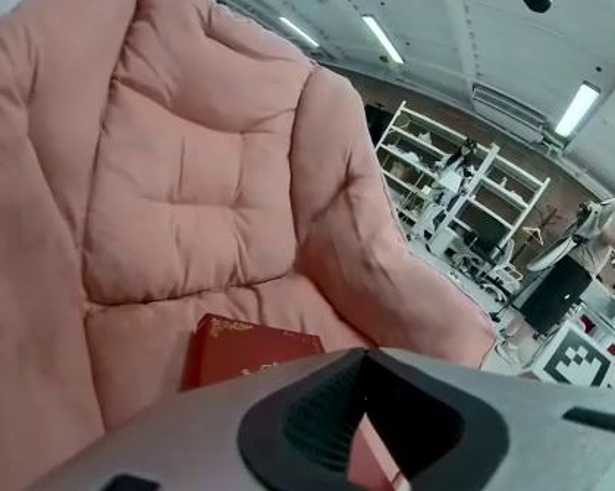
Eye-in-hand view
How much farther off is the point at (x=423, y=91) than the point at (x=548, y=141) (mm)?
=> Roughly 1502 millimeters.
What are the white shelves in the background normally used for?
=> They are used for storing and organizing things.
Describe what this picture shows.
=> A gripper is in front of a padded pink armchair with a red item on its seat, in a large room with white shelves and ceiling lights.
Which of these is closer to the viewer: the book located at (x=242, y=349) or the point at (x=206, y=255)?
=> The book located at (x=242, y=349) is in front.
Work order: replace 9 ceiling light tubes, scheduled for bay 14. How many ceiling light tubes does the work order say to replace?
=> 9 tubes
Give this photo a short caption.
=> Gripper near a cushioned chair
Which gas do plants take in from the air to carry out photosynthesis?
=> Carbon dioxide
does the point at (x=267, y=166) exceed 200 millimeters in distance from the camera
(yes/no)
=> yes
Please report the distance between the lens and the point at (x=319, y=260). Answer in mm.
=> 423 millimeters or so.
